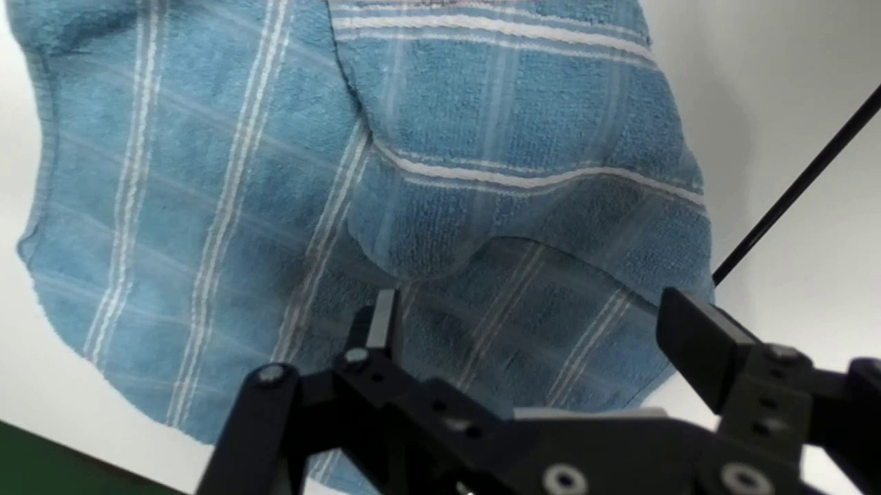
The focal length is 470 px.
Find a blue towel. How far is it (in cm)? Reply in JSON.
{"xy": [276, 206], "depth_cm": 27.1}
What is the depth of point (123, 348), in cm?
31.1
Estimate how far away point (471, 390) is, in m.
0.306
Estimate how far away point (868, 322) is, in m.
0.267
